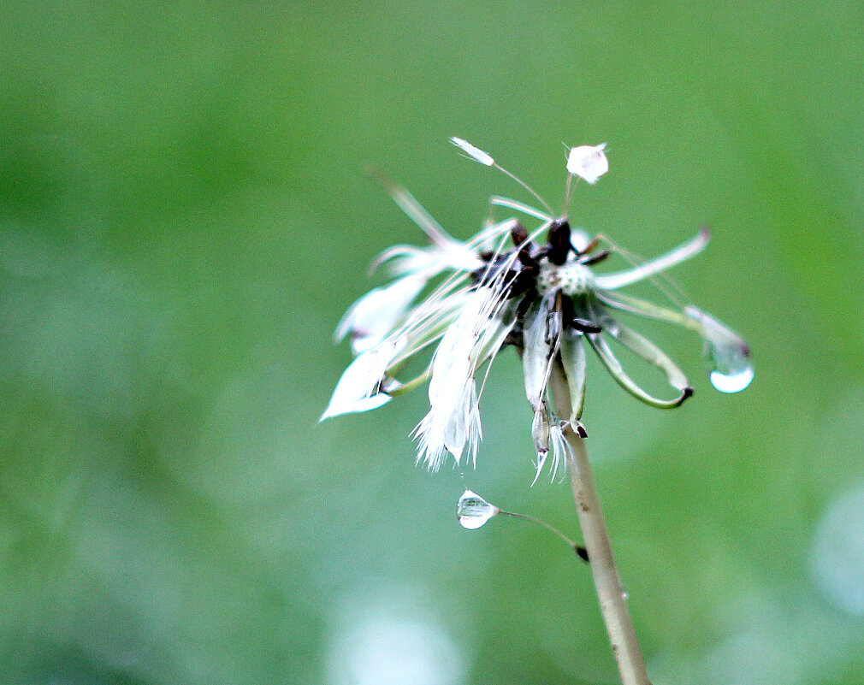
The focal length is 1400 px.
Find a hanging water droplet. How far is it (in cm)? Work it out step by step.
Position in the image: (724, 353)
Opposite edges: (694, 307), (743, 389)
Apparent size = √((743 - 694)² + (389 - 307)²) = 96 px
Physical size ≈ 1.0 cm
Depth = focal length · physical size / apparent size = 1400 · 1.0 / 96 = 14.6 cm
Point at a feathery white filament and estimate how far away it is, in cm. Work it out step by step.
Position in the image: (458, 379)
Opposite edges: (434, 469), (484, 286)
Apparent size = √((484 - 434)² + (469 - 286)²) = 190 px
Physical size ≈ 1.8 cm
Depth = focal length · physical size / apparent size = 1400 · 1.8 / 190 = 13.3 cm
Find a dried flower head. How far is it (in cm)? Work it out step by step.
Position in the image: (515, 314)
Opposite edges: (339, 338), (736, 334)
Apparent size = √((736 - 339)² + (338 - 334)²) = 397 px
Physical size ≈ 3.9 cm
Depth = focal length · physical size / apparent size = 1400 · 3.9 / 397 = 13.8 cm
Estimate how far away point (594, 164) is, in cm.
13.1
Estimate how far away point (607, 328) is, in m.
0.138
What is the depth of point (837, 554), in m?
0.204
